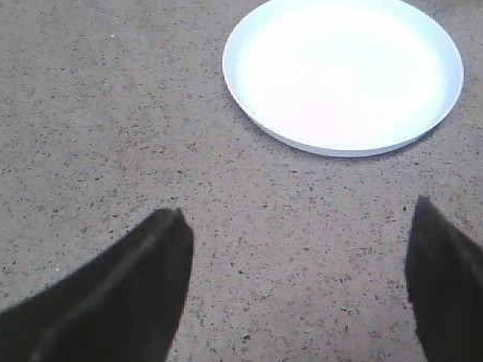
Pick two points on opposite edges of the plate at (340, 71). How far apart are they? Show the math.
Actual span ≈ 17.9 cm
Edge pixels: (223, 72), (463, 72)
Apparent span = 463 − 223 = 240 px
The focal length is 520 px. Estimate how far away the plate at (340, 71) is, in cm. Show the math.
Distance = focal length × actual span ÷ apparent span = 520 × 17.9 ÷ 240 = 38.8 cm
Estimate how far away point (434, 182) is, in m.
0.346
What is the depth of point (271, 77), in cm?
40.6
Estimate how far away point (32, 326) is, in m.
0.070
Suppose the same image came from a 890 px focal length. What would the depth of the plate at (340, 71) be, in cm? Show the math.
Distance = focal length × actual span ÷ apparent span = 890 × 17.9 ÷ 240 = 66.4 cm
